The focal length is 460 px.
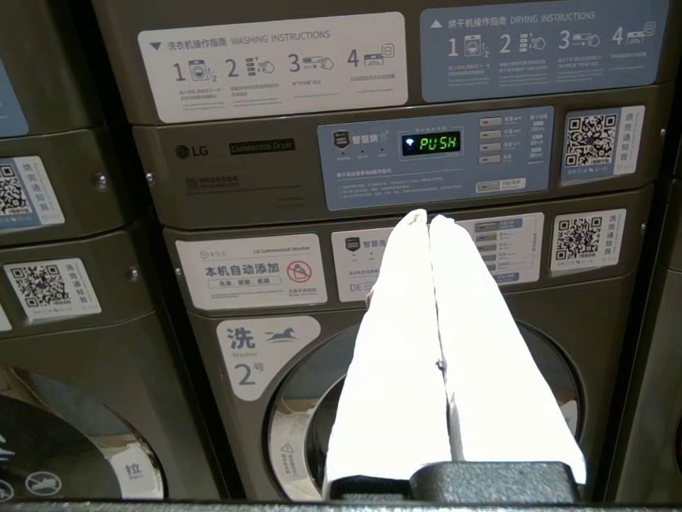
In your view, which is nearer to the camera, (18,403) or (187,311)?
(187,311)

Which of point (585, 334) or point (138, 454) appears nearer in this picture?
point (585, 334)

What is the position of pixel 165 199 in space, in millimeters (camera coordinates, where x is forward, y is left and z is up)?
(609, 216, 71)

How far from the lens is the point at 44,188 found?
1.983 feet

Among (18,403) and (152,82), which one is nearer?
(152,82)

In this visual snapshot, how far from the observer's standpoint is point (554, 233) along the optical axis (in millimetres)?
606

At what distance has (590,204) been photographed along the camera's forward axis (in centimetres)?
59.2

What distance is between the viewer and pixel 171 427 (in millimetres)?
799

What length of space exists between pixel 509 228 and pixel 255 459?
1.856 ft

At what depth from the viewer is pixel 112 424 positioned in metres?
0.788

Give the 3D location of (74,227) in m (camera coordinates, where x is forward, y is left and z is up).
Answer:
(0.630, 0.336, 0.036)

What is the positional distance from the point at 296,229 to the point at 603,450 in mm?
751

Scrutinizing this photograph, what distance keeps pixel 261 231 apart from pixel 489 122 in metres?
0.310

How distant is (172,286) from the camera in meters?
0.726

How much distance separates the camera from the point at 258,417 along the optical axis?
29.74 inches

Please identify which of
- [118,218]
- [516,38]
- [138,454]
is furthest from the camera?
[138,454]

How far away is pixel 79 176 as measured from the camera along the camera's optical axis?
0.610 m

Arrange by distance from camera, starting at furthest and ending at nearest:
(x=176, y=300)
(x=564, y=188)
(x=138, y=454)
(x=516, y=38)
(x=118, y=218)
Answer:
(x=138, y=454) > (x=176, y=300) > (x=118, y=218) > (x=564, y=188) > (x=516, y=38)

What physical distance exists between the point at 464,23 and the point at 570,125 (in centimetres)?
17.9

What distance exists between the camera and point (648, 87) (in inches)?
20.75

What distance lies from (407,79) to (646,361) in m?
0.603

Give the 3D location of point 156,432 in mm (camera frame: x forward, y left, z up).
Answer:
(797, 301, -290)

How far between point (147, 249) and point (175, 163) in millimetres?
162
